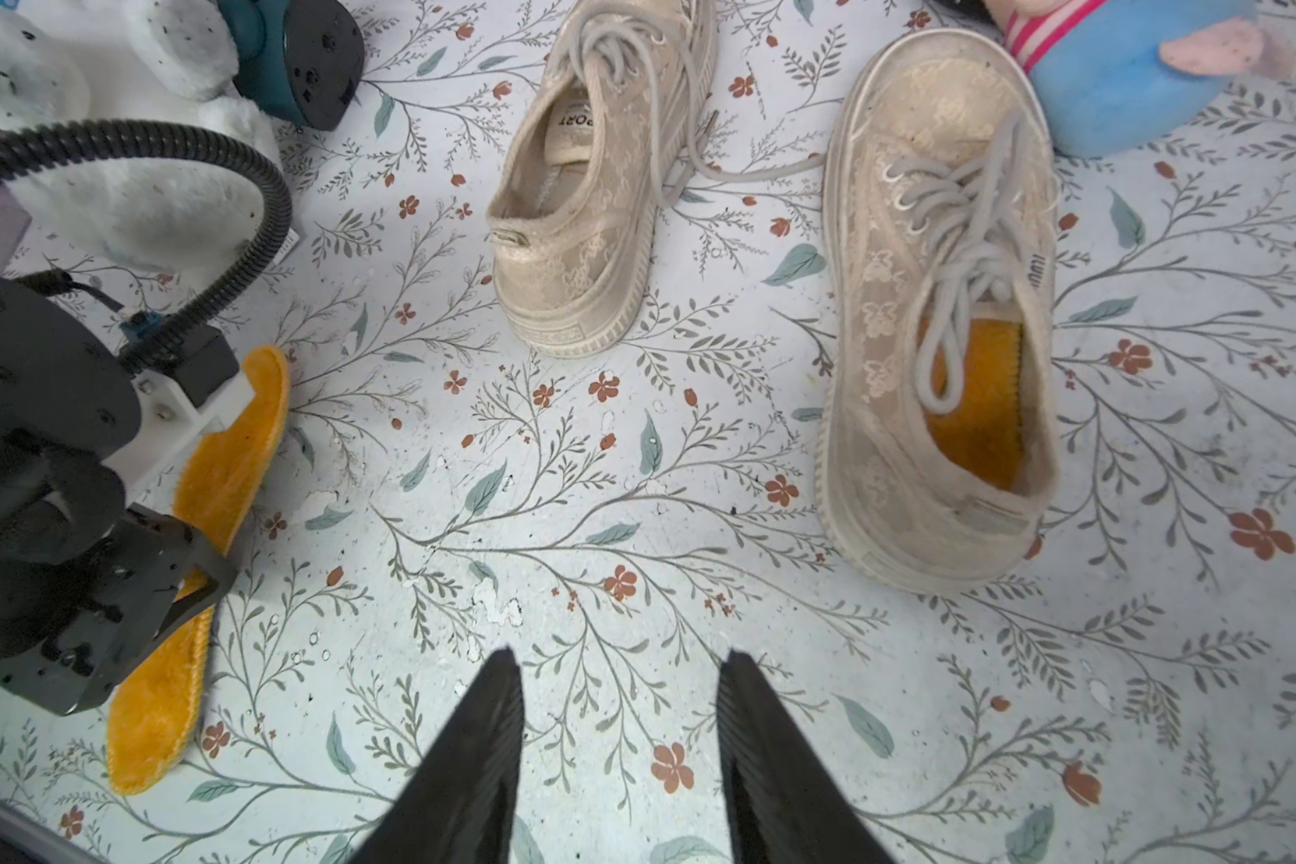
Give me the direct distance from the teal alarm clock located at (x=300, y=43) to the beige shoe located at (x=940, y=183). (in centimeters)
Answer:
That's roughly 40.6 centimeters.
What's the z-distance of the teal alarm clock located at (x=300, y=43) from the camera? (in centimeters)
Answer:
Approximately 35.9 centimeters.
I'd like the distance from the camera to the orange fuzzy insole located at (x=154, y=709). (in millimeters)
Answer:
Close to 277 millimeters.
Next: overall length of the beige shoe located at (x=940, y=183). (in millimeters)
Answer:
About 240 millimeters, I think.
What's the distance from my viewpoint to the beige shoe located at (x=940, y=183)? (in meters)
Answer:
Looks like 0.216 meters.
